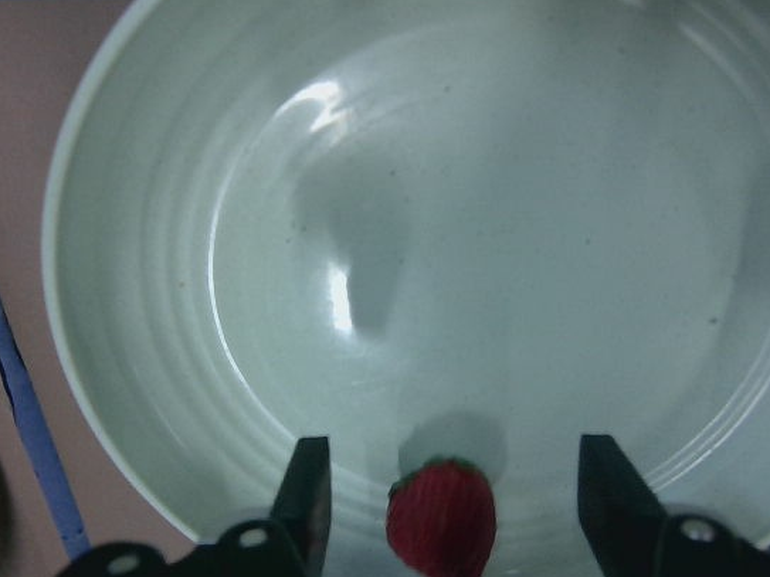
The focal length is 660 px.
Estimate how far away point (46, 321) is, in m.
0.18
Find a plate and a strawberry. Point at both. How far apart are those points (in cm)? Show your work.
Plate: pixel (484, 217), depth ≈ 15.7 cm
Strawberry: pixel (443, 505), depth ≈ 18.2 cm
Gap across the image ≈ 7.6 cm
Depth gap = 18.2 - 15.7 = 2.5 cm
Straight-line distance = sqrt(gap across the image^2 + depth gap^2) = sqrt(7.6^2 + 2.5^2) = 8.0 cm
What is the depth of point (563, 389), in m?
0.18
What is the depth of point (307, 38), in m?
0.13
